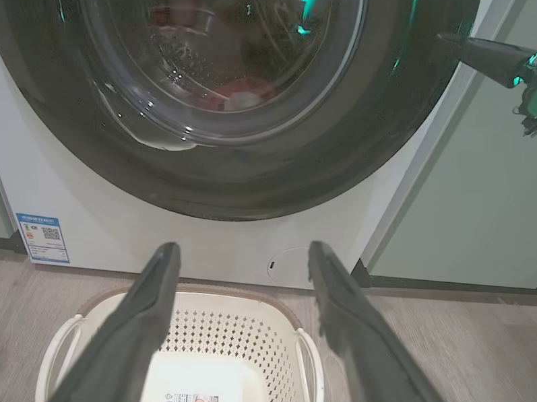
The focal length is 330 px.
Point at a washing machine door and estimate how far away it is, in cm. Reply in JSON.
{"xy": [257, 182], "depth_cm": 46.1}
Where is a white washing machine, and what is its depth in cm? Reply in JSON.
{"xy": [108, 228], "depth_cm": 56.4}
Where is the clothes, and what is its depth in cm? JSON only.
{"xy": [229, 91], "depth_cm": 43.6}
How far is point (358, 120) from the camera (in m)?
0.407
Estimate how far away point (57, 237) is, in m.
0.575
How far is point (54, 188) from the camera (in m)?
0.508
